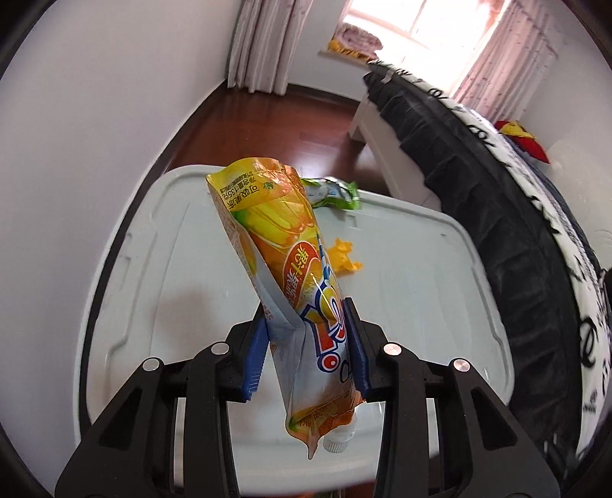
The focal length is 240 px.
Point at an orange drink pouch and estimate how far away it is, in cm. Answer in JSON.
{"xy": [264, 210], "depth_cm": 9.1}
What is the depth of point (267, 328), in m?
0.10
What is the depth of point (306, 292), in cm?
8.8
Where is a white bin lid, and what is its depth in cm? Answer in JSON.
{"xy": [179, 287], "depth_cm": 23.7}
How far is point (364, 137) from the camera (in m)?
1.18
